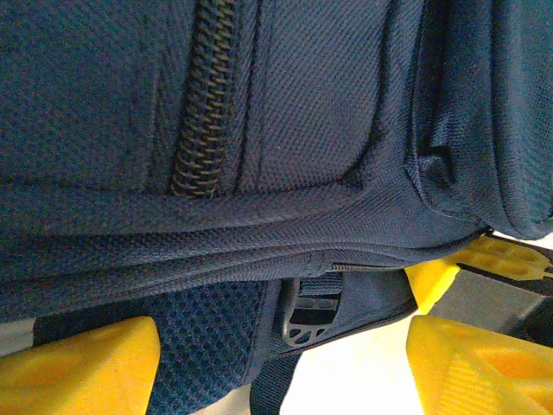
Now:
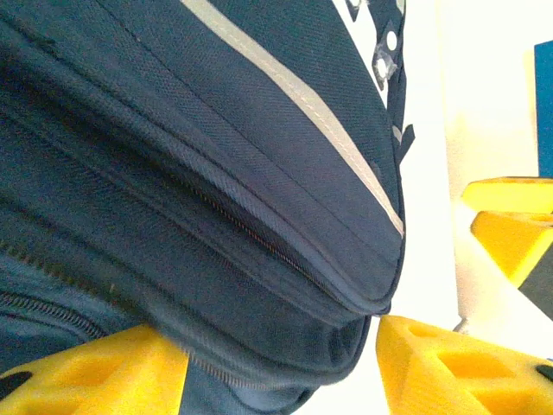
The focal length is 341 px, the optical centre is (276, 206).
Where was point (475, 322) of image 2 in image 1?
out of view
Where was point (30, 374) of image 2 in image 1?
on the gripper
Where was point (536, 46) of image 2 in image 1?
out of view
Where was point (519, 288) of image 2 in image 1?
out of view
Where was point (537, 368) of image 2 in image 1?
on the gripper
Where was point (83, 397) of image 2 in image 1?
on the gripper
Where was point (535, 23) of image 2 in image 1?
out of view
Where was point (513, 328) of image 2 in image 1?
out of view
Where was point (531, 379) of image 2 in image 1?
on the gripper
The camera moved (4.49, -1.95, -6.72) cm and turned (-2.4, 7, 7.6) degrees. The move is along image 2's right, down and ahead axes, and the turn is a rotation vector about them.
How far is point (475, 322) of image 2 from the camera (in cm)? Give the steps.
Same point in image 1: out of view, so can't triangulate
Depth by eye ≈ 69.4 cm
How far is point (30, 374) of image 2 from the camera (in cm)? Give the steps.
Same point in image 1: it moves with the camera, so can't triangulate
Depth by eye ≈ 6.3 cm
